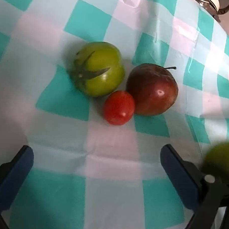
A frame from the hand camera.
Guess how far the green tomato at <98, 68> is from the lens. Maybe 14.3 centimeters.
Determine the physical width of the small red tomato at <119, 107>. Approximately 3.3 centimeters.
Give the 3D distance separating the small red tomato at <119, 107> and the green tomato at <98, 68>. roughly 4.2 centimeters
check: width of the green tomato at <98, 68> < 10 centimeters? Yep
